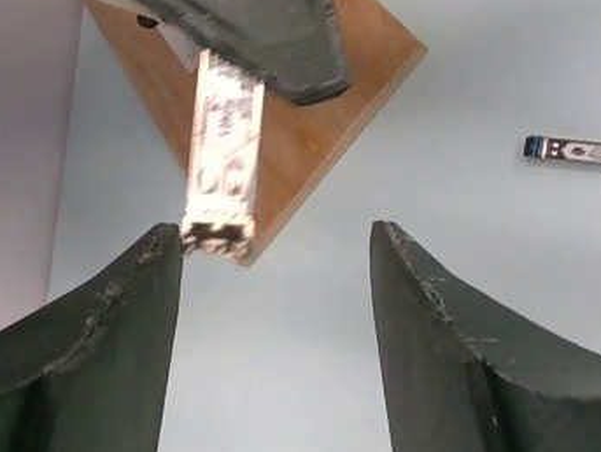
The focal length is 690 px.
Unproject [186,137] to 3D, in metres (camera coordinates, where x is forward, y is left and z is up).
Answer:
(0.601, 0.101, 0.079)

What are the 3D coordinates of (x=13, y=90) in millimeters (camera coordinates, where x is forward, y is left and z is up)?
(688, 298, 140)

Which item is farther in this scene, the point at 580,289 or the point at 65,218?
the point at 65,218

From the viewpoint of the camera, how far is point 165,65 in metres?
0.629

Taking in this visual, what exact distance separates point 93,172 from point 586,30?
495 mm

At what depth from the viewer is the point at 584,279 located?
15.15 inches

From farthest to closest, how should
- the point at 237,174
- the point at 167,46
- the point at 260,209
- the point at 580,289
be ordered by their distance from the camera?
the point at 167,46, the point at 260,209, the point at 580,289, the point at 237,174

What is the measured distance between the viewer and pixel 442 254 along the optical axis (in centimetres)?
44.1

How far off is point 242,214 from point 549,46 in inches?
13.09

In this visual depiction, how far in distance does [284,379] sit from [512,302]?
0.185 meters

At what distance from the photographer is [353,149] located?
0.493 meters

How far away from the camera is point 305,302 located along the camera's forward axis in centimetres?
50.9

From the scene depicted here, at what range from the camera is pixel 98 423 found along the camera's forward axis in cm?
8.5

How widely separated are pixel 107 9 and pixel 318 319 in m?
0.418

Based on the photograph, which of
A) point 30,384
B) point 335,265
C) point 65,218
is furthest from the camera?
point 65,218

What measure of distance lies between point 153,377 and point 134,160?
56.4cm

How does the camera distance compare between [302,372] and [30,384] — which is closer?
[30,384]

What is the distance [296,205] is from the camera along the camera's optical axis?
1.700 feet

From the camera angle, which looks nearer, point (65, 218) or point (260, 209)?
point (260, 209)

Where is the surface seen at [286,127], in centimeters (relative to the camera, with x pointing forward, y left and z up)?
(52.2, 1.1, 7.7)

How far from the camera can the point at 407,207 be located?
0.460 metres

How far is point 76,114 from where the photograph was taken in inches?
28.99

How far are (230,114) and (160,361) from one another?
1.95 inches
